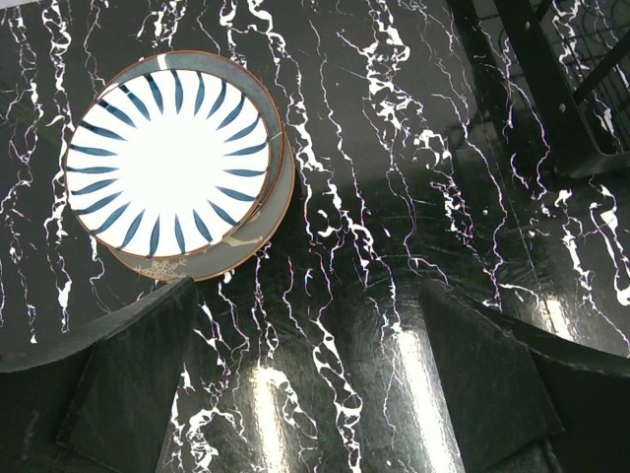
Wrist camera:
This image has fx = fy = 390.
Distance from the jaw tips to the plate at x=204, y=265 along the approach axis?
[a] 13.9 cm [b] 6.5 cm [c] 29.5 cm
a
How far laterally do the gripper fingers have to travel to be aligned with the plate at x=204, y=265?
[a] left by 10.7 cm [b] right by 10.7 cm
a
